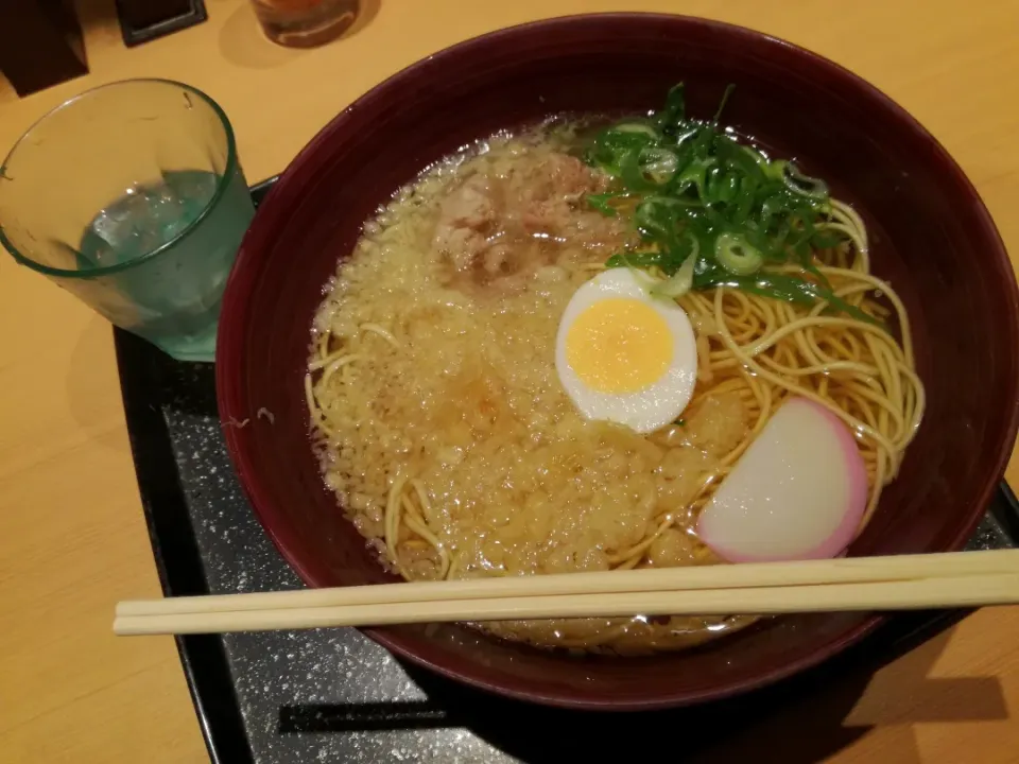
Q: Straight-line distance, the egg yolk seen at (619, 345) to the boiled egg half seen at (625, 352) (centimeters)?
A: 0.3 cm
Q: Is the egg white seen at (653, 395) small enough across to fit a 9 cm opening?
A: yes
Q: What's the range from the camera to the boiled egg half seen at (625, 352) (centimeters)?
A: 30.3 cm
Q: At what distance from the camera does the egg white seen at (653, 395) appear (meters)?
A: 0.298 m
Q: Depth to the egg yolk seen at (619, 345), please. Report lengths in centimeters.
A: 30.4 cm
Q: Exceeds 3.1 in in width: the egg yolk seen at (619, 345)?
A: no
